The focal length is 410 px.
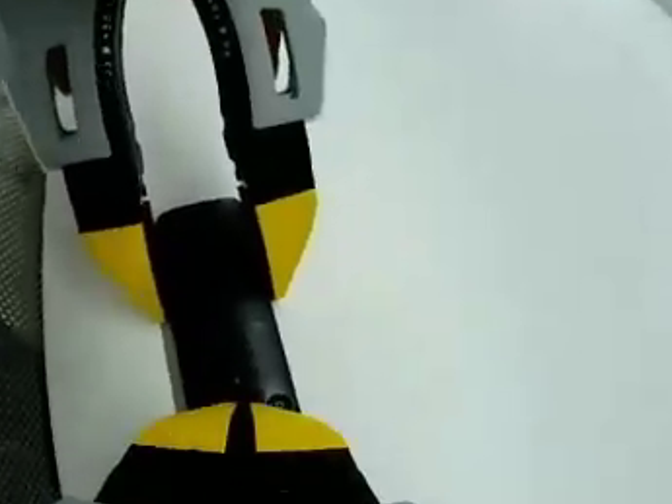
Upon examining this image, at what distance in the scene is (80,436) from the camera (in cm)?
12.1

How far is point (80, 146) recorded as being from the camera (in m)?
0.104

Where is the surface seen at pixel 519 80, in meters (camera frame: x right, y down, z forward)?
(0.147, -0.122, 0.273)

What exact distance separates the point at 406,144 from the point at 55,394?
20.5 centimetres

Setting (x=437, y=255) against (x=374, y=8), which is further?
(x=374, y=8)

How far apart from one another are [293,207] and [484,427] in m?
0.123

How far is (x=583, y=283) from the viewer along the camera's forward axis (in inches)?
7.95

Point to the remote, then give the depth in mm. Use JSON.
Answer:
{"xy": [230, 325], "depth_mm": 148}

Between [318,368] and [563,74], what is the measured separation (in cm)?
31.7

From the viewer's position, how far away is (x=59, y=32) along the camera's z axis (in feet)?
0.262

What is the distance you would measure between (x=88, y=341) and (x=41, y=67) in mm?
105

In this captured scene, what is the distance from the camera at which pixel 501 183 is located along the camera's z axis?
0.218 m

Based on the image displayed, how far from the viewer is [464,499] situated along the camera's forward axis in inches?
5.65

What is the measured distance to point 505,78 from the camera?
0.268 meters

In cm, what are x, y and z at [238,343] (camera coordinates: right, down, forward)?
(-3.5, 3.4, 14.6)

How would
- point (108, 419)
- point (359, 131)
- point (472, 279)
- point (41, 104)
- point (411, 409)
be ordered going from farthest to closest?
point (359, 131) > point (472, 279) > point (411, 409) > point (108, 419) > point (41, 104)

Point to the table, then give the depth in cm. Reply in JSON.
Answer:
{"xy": [546, 193], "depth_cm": 22.4}

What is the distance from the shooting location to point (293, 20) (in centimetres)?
10.1

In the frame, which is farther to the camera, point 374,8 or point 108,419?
point 374,8
